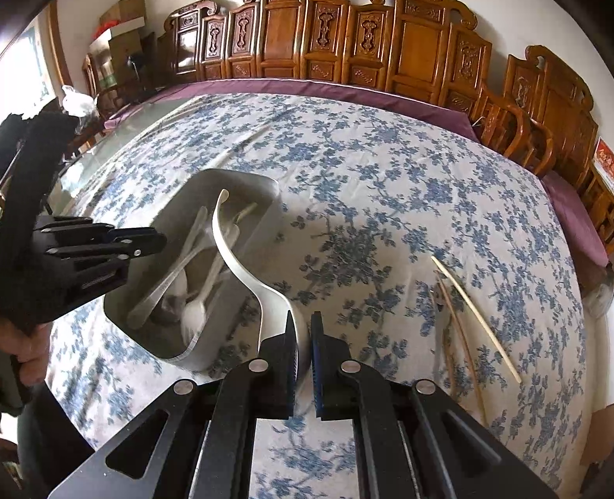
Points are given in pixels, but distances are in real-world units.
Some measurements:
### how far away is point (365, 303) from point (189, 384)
19.0 centimetres

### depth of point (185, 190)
25.6 centimetres

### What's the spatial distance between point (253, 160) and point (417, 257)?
28.3 centimetres

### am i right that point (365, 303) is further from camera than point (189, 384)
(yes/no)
yes

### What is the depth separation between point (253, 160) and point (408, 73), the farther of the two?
46.8 centimetres

